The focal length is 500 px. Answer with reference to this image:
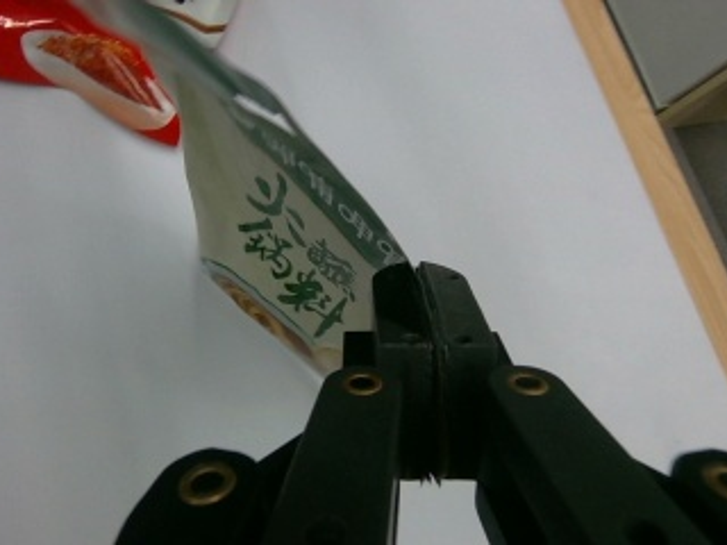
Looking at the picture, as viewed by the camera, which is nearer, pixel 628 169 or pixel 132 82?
pixel 132 82

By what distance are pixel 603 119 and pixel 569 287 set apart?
16.0 centimetres

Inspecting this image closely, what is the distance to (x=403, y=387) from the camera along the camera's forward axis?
7.9 centimetres

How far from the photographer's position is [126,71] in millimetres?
243

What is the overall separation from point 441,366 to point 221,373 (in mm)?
182

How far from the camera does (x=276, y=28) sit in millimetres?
310

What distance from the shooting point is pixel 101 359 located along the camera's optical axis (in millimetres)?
221

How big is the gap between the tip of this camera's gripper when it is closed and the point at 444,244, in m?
0.199

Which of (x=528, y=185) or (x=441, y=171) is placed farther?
(x=528, y=185)

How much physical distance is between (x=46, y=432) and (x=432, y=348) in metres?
0.199

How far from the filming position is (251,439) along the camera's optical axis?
235mm

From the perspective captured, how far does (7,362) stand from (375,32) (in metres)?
0.289

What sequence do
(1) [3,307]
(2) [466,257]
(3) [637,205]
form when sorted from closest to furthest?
(1) [3,307] < (2) [466,257] < (3) [637,205]

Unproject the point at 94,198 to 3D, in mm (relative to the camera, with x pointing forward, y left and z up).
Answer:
(242, 131, 36)

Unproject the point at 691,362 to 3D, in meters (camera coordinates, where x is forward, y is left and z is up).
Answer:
(0.351, -0.238, -0.065)

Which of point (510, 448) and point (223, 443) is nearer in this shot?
point (510, 448)

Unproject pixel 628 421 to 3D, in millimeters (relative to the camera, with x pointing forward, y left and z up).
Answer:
(316, -172, -97)

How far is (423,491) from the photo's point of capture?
256 mm

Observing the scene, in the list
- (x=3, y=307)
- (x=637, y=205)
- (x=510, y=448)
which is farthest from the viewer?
(x=637, y=205)

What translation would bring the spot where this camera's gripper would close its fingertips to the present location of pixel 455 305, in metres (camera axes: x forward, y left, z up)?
(-0.023, -0.006, 0.000)

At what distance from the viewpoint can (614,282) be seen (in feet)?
1.141

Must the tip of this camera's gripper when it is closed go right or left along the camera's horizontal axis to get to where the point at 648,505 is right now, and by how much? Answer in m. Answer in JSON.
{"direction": "right", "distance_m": 0.017}

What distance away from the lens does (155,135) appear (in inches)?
10.06

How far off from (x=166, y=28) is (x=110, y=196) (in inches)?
6.71

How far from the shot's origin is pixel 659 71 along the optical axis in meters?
1.322

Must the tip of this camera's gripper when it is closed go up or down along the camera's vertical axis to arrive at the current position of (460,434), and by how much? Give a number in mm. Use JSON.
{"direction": "down", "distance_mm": 19}

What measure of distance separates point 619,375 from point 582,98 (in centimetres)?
22.2
